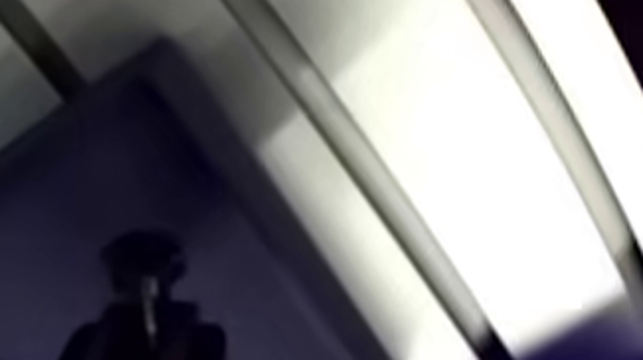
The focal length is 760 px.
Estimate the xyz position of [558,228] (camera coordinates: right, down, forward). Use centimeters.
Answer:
(6.7, 1.3, 20.6)

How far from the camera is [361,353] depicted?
0.663ft

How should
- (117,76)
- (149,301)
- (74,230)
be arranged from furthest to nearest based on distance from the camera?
(74,230) > (117,76) > (149,301)

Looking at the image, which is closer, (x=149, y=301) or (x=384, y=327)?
(x=149, y=301)

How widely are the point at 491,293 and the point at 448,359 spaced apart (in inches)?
1.00

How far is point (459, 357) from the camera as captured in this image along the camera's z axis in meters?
0.223

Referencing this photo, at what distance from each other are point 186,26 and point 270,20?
0.83 inches

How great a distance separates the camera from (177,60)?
180 millimetres

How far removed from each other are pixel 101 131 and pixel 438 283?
0.105 m

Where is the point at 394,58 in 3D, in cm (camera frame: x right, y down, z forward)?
(1.8, -3.1, 18.9)

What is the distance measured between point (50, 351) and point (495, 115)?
0.144 meters

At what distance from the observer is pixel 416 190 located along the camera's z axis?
0.664 ft

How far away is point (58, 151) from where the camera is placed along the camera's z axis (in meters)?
0.192

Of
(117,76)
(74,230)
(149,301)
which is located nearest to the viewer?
(149,301)

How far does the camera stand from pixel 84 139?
191 millimetres

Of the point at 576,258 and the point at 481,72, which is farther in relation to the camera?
the point at 576,258

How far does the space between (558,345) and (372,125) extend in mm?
91

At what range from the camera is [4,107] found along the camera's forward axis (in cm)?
19.4

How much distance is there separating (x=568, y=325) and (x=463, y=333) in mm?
33

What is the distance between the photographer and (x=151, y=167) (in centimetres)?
19.4

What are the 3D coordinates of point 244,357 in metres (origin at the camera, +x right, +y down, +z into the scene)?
(-0.022, 0.051, 0.216)

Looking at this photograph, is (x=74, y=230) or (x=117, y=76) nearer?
(x=117, y=76)

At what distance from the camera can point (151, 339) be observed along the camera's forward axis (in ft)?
0.520
